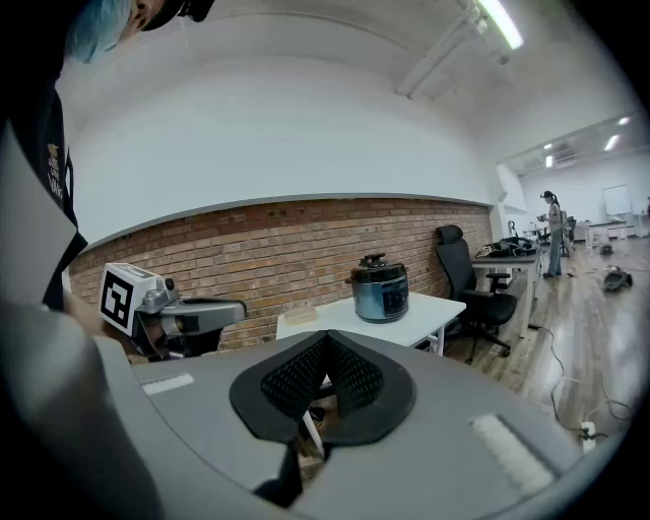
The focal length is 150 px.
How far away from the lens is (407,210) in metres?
1.194

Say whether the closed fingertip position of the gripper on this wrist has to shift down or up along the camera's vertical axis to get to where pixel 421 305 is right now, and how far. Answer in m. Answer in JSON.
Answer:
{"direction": "down", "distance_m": 0.178}

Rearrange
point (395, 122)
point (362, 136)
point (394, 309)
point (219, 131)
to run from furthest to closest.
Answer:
point (395, 122)
point (362, 136)
point (219, 131)
point (394, 309)

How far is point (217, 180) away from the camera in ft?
2.264

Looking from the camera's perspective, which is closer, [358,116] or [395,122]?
[358,116]

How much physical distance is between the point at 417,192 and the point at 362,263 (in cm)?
85.6

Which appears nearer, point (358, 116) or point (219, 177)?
point (219, 177)

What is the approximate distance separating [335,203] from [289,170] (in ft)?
1.220

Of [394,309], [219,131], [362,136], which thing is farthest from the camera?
[362,136]

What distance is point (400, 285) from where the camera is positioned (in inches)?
21.51

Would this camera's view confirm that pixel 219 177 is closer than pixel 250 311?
Yes

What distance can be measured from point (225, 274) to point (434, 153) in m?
2.074

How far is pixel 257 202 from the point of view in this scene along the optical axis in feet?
2.622

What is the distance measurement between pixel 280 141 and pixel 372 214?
0.793 meters

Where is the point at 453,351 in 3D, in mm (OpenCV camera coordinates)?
(1205, 898, 1065)

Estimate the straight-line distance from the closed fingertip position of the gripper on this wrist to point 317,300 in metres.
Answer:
0.882

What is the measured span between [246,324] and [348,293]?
69.2cm

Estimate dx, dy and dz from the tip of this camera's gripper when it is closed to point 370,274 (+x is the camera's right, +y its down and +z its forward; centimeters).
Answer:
(17.5, 1.4, 46.7)

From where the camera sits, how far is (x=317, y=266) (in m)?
0.968

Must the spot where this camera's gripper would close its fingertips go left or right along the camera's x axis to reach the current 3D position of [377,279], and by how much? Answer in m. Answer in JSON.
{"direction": "right", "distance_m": 0.198}

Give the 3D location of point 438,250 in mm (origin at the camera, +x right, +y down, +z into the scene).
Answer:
(962, -60, 1148)

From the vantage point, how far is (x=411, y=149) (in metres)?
1.087

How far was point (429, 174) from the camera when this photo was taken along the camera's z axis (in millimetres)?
1129

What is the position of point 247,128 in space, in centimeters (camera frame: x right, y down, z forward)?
(-49.3, -80.6, 72.5)

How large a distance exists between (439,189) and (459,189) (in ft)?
1.457

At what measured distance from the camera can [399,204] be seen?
46.10 inches

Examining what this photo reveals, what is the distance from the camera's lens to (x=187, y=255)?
2.461ft
